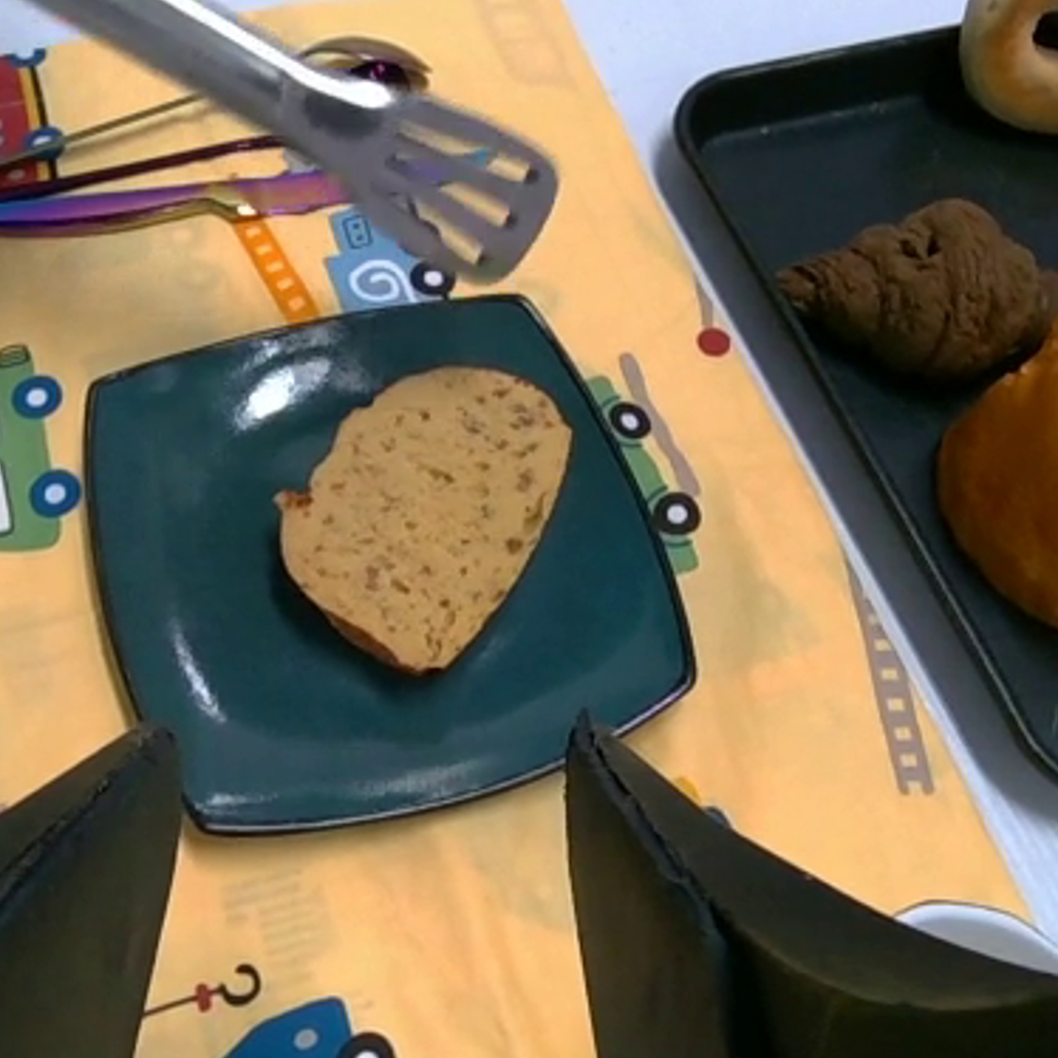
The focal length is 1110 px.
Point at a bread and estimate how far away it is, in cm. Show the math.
Position in the image: (420, 513)
Opposite edges: (340, 428), (519, 575)
Apparent size = sqrt((519 - 340)^2 + (575 - 428)^2) = 232 px
Real size ≈ 7.9 cm
Distance = focal length * real size / apparent size = 1110 * 7.9 / 232 = 37.8 cm
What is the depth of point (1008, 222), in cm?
48.5
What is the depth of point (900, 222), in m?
0.48
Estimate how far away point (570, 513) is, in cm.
38.2
